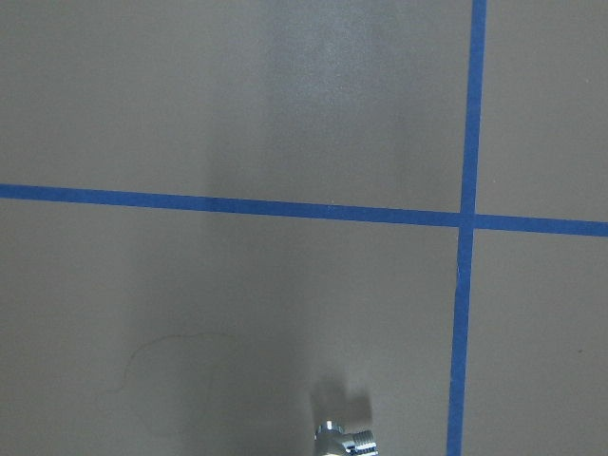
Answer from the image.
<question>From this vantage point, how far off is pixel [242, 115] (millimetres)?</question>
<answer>about 310 mm</answer>
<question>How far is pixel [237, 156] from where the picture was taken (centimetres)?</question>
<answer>about 30.9 cm</answer>
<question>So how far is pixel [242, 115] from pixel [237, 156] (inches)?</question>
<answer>about 1.2 in</answer>
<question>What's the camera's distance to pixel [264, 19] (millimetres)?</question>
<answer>about 312 mm</answer>
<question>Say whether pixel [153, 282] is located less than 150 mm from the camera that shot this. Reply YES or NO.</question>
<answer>NO</answer>
